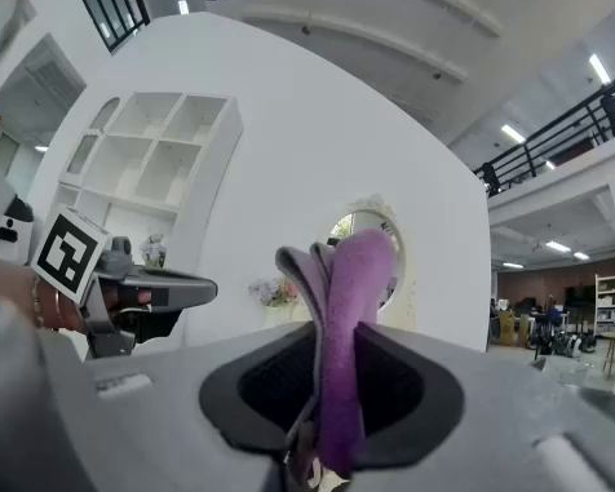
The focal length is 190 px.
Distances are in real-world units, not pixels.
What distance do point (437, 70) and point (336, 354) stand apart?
565.4cm

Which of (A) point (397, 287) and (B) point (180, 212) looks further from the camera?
(A) point (397, 287)

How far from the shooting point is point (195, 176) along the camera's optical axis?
2.527 feet

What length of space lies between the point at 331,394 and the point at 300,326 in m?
0.041

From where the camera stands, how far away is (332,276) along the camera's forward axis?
106 millimetres

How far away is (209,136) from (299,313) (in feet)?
3.090

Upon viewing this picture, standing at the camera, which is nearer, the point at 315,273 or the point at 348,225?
the point at 315,273

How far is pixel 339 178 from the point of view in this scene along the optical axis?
3.521 feet

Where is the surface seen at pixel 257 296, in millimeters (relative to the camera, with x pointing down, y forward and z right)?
(253, 974, -250)

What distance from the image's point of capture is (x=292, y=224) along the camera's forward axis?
40.45 inches

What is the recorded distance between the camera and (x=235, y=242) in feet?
3.271

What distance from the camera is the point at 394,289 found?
1.032 meters

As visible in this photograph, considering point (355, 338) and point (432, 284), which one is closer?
point (355, 338)

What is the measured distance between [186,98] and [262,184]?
0.661 meters

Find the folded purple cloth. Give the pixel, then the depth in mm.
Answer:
(348, 306), 97 mm

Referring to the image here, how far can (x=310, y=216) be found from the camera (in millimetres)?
1036

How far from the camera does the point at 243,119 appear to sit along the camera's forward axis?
42.82 inches

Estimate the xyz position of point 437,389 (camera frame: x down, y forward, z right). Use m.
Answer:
(0.046, 0.046, 0.038)
